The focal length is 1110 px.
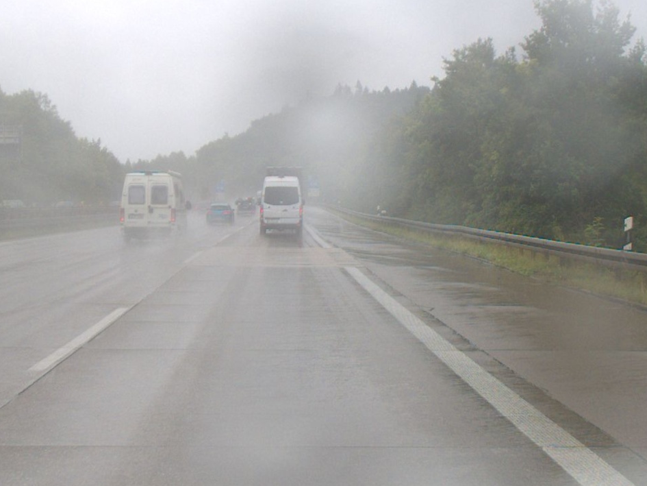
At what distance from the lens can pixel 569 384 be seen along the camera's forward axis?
9.45 metres

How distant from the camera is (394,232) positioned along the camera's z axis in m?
52.2

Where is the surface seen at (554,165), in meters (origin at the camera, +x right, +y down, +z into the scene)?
(8.55, -2.75, 41.04)

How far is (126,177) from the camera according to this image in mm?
37493

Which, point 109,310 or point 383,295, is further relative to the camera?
point 383,295

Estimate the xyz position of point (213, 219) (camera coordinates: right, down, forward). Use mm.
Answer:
(-7268, -1527, 72732)

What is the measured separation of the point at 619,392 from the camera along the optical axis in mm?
8926

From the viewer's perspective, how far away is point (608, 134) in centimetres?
4170

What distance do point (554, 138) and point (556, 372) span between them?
31822 millimetres

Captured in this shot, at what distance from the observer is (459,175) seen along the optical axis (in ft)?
207

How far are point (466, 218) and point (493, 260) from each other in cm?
2833

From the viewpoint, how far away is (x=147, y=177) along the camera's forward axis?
37.6m

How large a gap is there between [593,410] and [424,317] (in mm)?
6732

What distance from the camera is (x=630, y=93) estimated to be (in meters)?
46.5

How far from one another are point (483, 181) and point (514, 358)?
139ft

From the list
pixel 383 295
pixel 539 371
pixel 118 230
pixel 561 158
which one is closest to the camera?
pixel 539 371

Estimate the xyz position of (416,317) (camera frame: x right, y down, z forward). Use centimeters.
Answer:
(126, 96, 1504)

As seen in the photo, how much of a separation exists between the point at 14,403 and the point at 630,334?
13.4 m

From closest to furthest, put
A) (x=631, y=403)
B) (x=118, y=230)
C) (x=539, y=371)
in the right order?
(x=631, y=403), (x=539, y=371), (x=118, y=230)

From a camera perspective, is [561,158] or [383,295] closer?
[383,295]

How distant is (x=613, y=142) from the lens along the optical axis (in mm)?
41259

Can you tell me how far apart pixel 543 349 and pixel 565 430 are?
169 inches

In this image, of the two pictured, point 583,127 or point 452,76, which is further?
point 452,76
